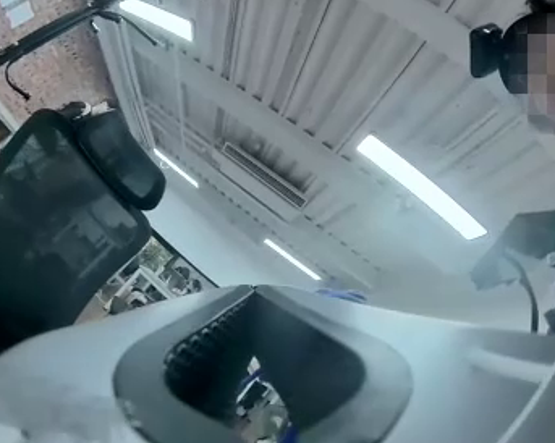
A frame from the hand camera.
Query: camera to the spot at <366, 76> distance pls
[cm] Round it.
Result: The camera is 168cm from the spot at <366, 76>.
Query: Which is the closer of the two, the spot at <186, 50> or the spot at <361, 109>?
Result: The spot at <361, 109> is nearer the lens.
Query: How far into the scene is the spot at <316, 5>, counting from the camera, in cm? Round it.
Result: About 136cm.
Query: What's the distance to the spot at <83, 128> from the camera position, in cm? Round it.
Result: The depth is 48cm.
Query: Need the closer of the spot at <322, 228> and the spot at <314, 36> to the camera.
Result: The nearer one is the spot at <314, 36>.
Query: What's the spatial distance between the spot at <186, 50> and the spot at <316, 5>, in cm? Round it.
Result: It comes to 180cm.
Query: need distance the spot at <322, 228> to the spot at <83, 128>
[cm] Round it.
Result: approx 371cm
